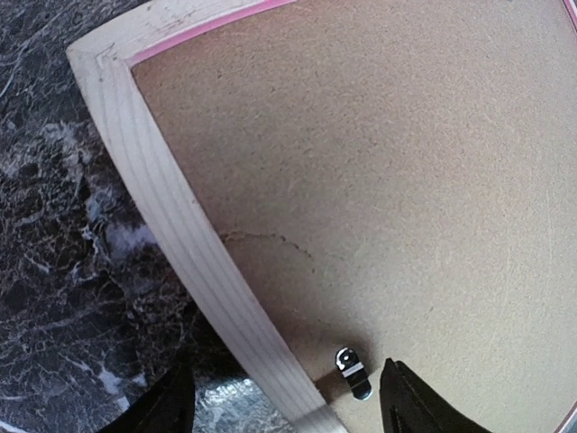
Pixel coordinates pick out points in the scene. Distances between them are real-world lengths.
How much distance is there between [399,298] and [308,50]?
9.1 centimetres

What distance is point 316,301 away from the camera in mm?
96

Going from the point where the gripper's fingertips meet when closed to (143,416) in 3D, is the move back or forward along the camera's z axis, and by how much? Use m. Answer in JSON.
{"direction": "back", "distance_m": 0.033}

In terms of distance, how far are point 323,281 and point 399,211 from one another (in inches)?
1.42

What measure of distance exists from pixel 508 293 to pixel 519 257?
18 millimetres

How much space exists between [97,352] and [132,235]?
0.145 ft

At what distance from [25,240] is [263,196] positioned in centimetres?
8.2

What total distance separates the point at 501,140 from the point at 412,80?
54mm

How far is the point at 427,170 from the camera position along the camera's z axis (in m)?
0.103

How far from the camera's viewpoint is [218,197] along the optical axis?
0.292 ft

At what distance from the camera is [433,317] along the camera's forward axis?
10.7 centimetres

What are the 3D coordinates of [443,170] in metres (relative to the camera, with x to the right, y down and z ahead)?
(0.061, -0.017, 0.105)

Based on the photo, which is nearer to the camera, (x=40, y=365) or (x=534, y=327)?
(x=40, y=365)

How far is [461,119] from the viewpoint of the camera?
10.5 centimetres

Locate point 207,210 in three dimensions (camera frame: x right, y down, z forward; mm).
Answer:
(-21, -2, 88)

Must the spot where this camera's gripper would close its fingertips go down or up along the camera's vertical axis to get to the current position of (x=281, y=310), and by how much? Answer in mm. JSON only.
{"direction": "up", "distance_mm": 25}

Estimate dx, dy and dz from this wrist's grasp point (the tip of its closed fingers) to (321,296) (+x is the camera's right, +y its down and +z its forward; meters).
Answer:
(0.011, -0.029, 0.004)

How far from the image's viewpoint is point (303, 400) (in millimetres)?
93

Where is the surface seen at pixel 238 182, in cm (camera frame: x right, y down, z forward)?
(-1.2, -1.0, 9.0)

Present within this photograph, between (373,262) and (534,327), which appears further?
(534,327)

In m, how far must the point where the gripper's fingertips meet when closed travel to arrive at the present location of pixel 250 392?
0.020

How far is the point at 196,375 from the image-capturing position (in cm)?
9.6

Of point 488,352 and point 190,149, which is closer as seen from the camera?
point 190,149

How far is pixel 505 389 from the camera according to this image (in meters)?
0.129

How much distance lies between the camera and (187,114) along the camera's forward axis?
85mm
